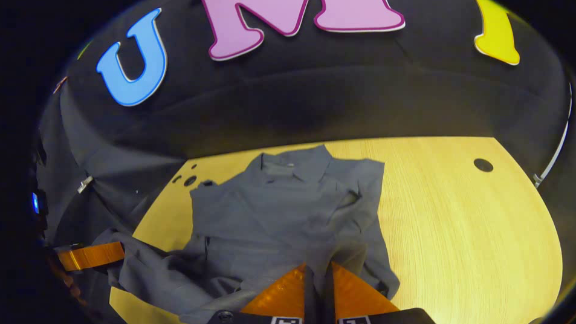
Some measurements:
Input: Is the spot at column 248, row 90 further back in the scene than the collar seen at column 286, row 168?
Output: nope
